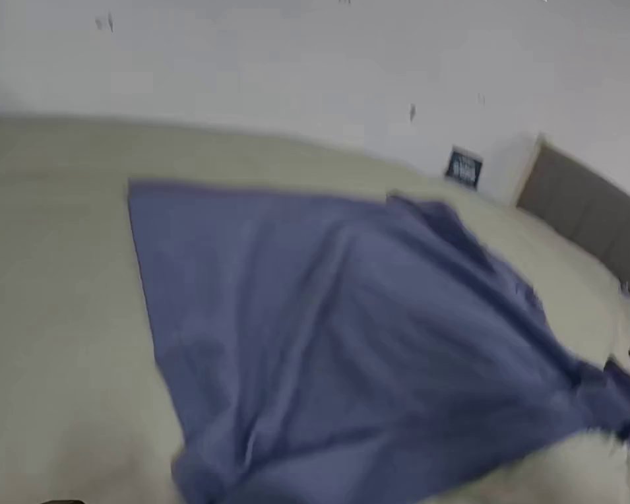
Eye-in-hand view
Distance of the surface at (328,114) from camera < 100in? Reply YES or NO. YES.
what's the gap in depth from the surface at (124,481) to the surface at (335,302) 8in.
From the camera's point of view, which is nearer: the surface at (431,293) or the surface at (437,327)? The surface at (437,327).
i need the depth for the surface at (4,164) 16in.
